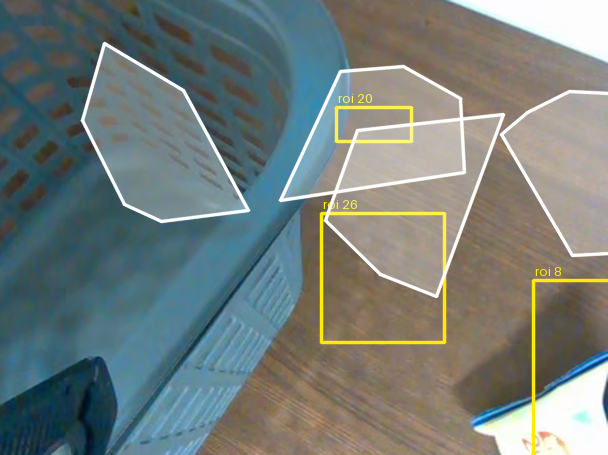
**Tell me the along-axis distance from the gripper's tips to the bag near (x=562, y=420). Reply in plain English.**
Approx. 18.2 cm.

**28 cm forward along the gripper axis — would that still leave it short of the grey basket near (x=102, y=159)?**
yep

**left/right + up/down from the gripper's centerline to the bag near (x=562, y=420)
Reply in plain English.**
You'd go 14.2 cm right and 22.3 cm down.

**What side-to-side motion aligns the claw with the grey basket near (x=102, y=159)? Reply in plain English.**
Looks like 23.6 cm left.

